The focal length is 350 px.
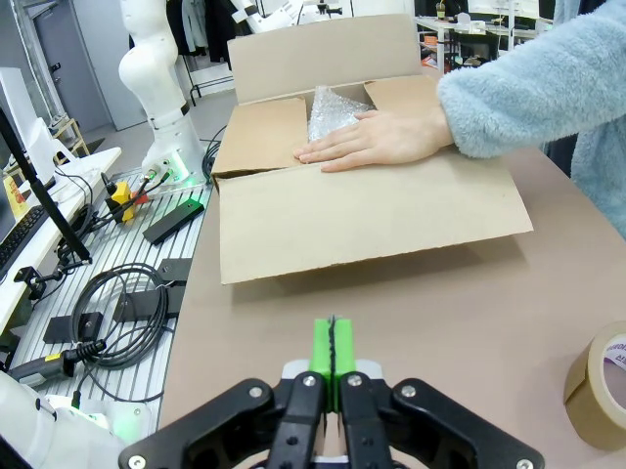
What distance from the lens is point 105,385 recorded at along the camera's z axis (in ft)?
1.56

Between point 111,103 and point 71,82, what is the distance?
780 mm

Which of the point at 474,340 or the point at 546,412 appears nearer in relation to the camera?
the point at 546,412

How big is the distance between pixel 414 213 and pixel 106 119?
502.8cm

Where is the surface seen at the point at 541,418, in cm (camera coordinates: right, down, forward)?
(19.8, 15.3, 22.9)

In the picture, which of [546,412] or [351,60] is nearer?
[546,412]

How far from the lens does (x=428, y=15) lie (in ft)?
10.86

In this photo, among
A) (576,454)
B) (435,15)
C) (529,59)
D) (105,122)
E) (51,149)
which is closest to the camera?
(576,454)

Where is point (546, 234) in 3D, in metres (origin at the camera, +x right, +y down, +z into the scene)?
(0.302, -0.010, 0.383)

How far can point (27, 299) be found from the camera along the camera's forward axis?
0.64 meters

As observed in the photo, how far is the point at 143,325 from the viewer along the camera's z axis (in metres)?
0.55

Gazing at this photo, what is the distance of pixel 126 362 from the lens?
19.68 inches

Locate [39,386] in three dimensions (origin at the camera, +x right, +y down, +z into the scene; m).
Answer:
(-0.512, 0.270, 0.467)

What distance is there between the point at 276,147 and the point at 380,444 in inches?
15.61

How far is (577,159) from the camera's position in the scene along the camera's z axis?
480 millimetres

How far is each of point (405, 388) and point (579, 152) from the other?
60.6 centimetres

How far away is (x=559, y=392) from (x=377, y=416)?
0.898 feet

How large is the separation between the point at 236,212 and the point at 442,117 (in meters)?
0.25

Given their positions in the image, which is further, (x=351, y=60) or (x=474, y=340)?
(x=351, y=60)

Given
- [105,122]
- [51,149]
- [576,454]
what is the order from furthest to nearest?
[105,122]
[51,149]
[576,454]

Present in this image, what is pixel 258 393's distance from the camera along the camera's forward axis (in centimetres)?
9.7

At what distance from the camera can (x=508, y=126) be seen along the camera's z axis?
0.990 ft

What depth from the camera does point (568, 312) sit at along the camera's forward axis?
11.75 inches
